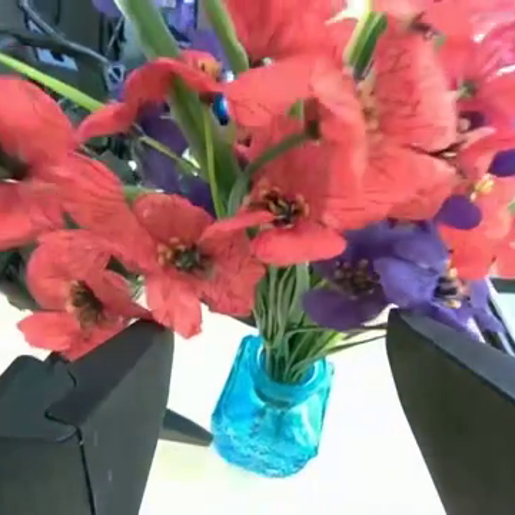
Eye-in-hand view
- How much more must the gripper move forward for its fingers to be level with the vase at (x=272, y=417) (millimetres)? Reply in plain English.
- 126mm ahead.
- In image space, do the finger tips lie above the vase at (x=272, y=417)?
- Yes.
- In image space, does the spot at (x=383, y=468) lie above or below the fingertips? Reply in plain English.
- The spot at (x=383, y=468) appears below the fingertips in the image.
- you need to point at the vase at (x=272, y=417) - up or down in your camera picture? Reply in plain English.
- Go down to aim at the vase at (x=272, y=417).
